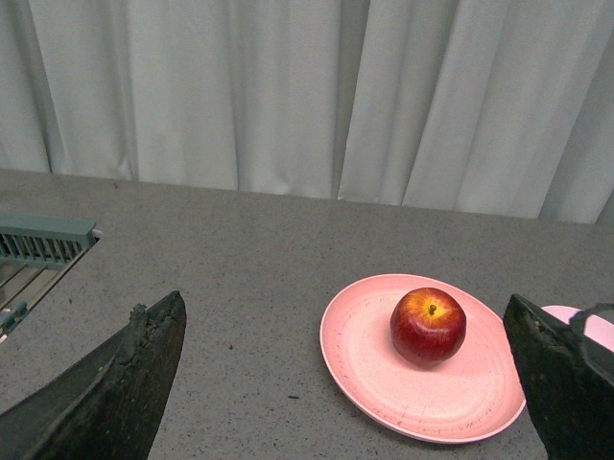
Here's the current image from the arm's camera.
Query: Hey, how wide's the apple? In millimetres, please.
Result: about 76 mm
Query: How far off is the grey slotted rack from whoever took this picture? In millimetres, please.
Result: about 646 mm
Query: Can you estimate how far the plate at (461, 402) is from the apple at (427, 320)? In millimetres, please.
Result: about 92 mm
